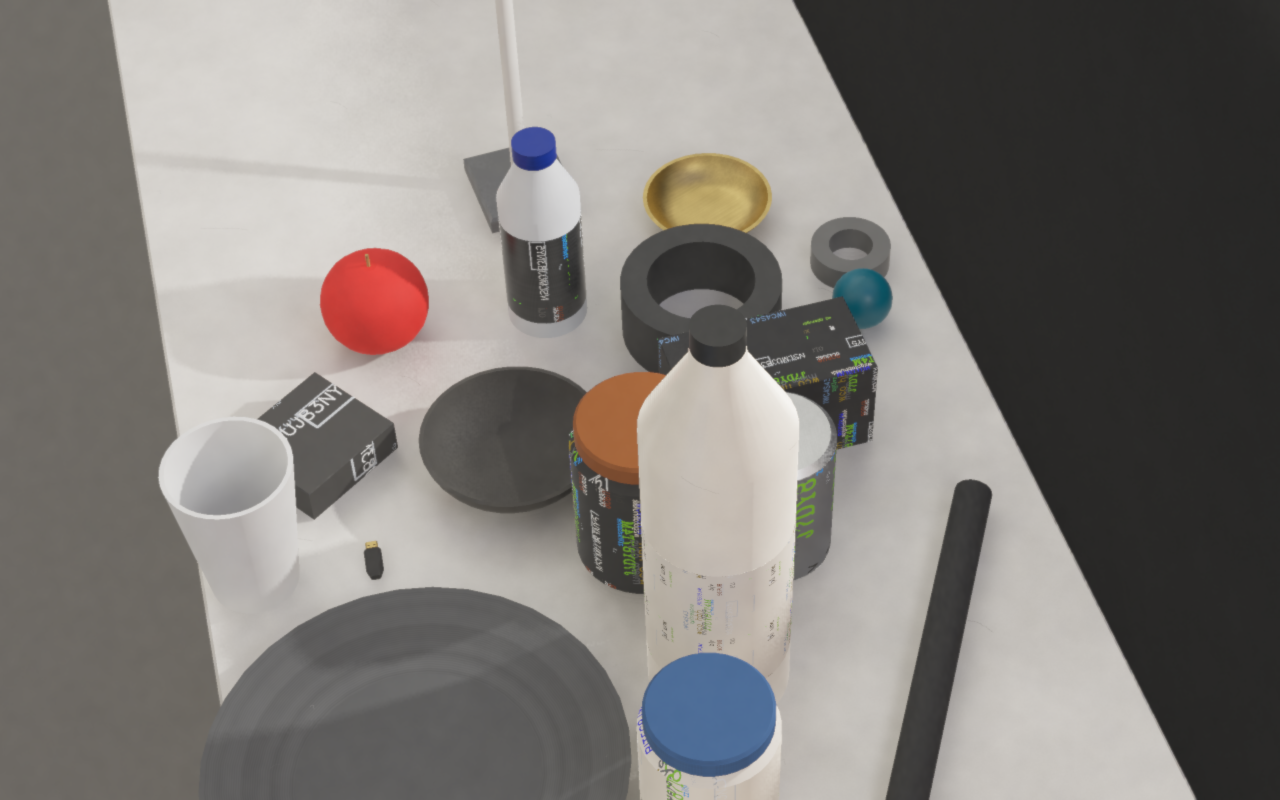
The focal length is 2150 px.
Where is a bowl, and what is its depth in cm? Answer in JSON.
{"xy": [707, 192], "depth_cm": 162.7}
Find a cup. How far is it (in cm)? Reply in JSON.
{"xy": [232, 482], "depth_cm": 137.7}
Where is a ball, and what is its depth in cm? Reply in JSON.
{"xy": [865, 296], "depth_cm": 150.3}
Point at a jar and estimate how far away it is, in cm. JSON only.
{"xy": [709, 732], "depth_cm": 118.1}
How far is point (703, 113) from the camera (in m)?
1.693
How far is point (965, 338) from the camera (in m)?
2.398
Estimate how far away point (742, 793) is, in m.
1.191
